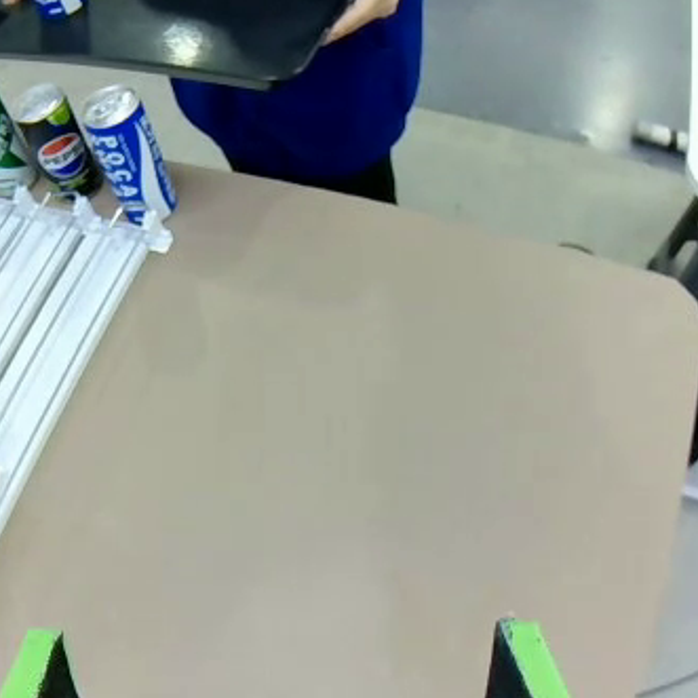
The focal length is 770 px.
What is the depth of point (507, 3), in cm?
211.0
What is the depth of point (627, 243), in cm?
167.2
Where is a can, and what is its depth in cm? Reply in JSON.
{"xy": [117, 123], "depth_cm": 58.1}
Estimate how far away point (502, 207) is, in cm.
175.4
